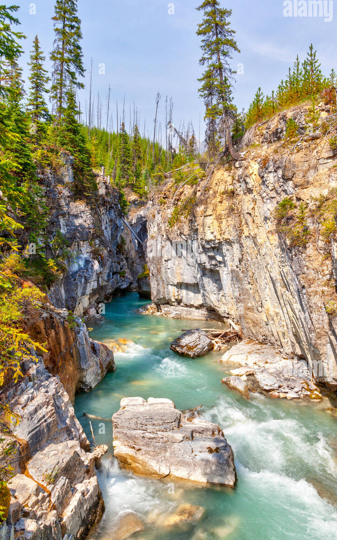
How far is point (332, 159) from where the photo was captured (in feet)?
39.7

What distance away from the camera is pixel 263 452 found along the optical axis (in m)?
9.78

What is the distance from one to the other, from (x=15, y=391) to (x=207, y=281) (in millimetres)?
17814

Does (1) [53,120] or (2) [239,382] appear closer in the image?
(2) [239,382]

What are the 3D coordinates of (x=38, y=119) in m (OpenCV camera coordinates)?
(-11.11, -12.90, 23.81)

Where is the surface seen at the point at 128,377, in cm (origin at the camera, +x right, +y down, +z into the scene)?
(-220, 596, 1531)

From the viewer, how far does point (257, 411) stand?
39.5ft

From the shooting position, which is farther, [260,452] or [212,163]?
[212,163]

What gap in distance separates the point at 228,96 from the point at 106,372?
19.9 meters

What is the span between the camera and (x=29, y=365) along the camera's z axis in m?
8.63

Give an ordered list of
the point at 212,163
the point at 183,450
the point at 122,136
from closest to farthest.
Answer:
the point at 183,450 < the point at 212,163 < the point at 122,136

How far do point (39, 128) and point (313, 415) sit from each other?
26.8 m

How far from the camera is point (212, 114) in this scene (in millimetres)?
19809

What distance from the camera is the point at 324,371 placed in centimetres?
1169

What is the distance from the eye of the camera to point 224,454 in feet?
28.9

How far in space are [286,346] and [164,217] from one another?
668 inches

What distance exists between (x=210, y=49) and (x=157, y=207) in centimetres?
1359

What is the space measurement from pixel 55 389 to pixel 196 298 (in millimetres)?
17960

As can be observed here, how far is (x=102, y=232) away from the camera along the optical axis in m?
29.5

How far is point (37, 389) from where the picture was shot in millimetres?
8441

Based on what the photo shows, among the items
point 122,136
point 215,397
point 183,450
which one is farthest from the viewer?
point 122,136

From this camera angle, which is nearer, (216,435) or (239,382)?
(216,435)

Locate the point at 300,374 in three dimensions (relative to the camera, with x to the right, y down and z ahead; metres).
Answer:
(6.49, 5.14, 13.51)
